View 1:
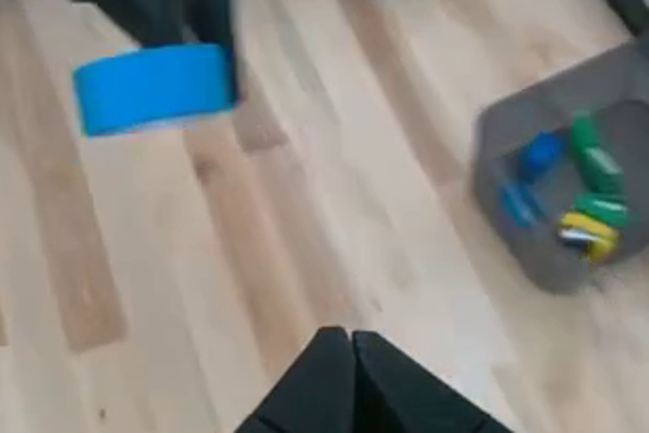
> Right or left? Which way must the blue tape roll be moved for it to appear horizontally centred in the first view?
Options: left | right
right
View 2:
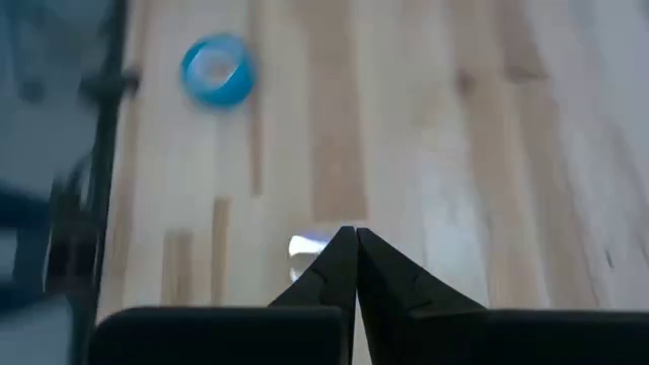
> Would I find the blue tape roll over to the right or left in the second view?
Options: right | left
left
